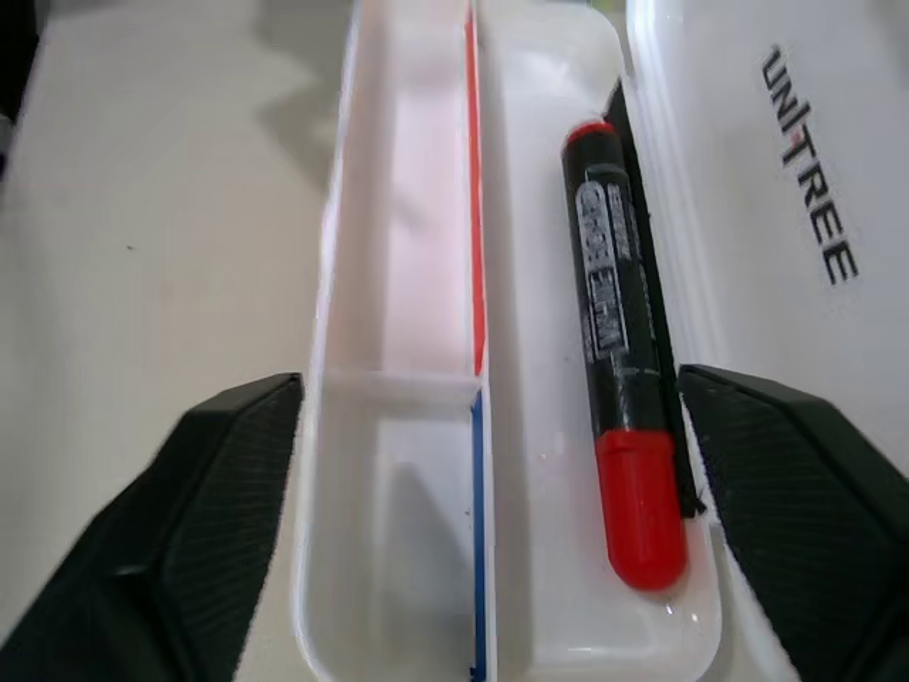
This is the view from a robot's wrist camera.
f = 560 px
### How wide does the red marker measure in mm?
17 mm.

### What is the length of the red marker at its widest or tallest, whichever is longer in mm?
122 mm.

